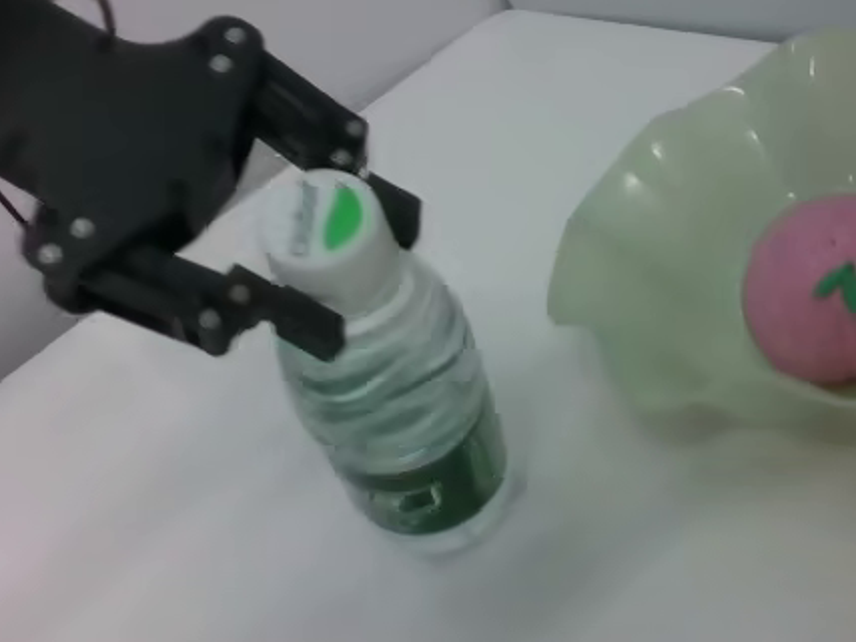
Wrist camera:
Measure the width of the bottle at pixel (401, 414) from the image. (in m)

0.060 m

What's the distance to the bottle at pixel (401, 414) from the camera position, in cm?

38.7 cm

